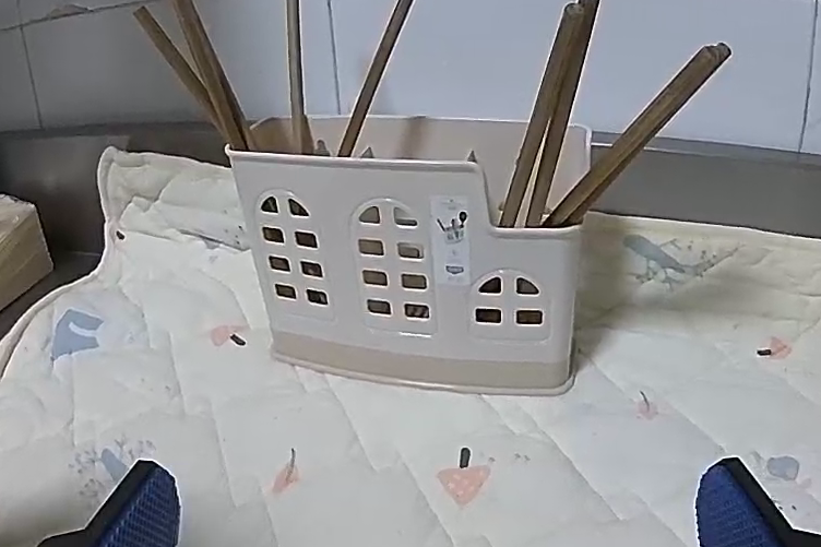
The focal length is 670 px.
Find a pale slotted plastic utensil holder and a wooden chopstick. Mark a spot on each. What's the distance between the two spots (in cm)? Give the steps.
Pale slotted plastic utensil holder: pixel (377, 281), depth ≈ 36.5 cm
Wooden chopstick: pixel (710, 59), depth ≈ 23.9 cm
Gap in the image plane ≈ 16.5 cm
Depth gap = 36.5 - 23.9 = 12.6 cm
Total distance = √(gap in the image plane² + depth gap²) = √(16.5² + 12.6²) = 20.8 cm
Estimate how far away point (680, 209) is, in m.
0.419
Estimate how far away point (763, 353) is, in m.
0.395
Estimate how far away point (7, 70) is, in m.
0.546
